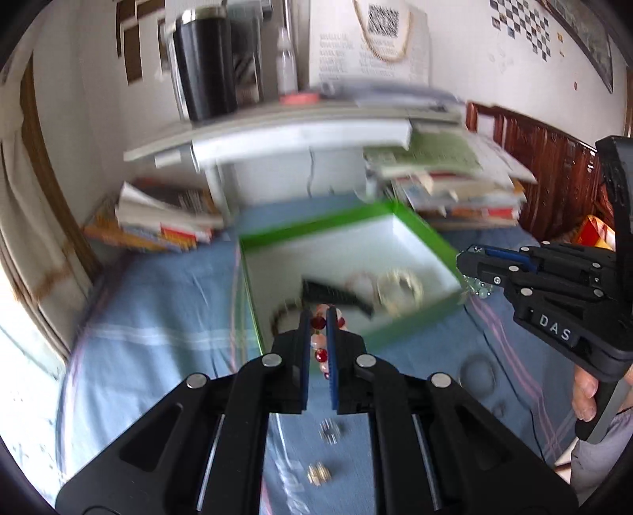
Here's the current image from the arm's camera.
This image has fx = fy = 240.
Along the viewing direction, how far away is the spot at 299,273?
About 15.0 in.
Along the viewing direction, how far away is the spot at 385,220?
About 16.6 in.
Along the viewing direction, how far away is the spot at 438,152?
About 13.2 in.
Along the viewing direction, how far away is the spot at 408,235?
About 15.7 in.
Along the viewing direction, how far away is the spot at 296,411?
About 2.6 in.
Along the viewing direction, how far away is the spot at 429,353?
About 10.5 in.
